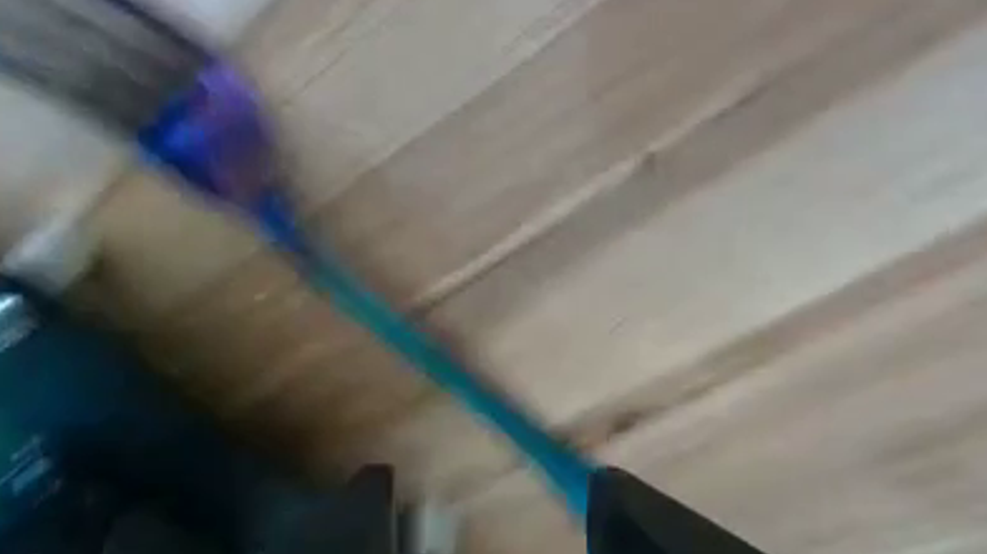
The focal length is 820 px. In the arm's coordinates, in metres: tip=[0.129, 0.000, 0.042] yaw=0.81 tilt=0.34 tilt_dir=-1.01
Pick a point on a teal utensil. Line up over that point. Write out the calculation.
Teal utensil: pixel (378, 326)
Spot straight below the gripper: (512, 286)
Offset right in the image: about -0.026 m
Offset up in the image: about -0.012 m
Image right, in the arm's axes = (cos(yaw), sin(yaw)) = (cos(0.81), sin(0.81)) = (0.689, 0.724)
Image up, in the arm's axes = (-sin(yaw), cos(yaw)) = (-0.724, 0.689)
Move = offset right * image right + offset up * image up = -0.026 * (0.689, 0.724) + (-0.012) * (-0.724, 0.689) = (-0.009, -0.027) m
New position = tip + move = (0.129, 0.000) + (-0.009, -0.027) = (0.120, -0.027) m
Length of the move = sqrt((-0.009)^2 + (-0.027)^2) = 0.028 m
Lined up before moving (within 0.02 m)? 0.028 >= 0.02, so no
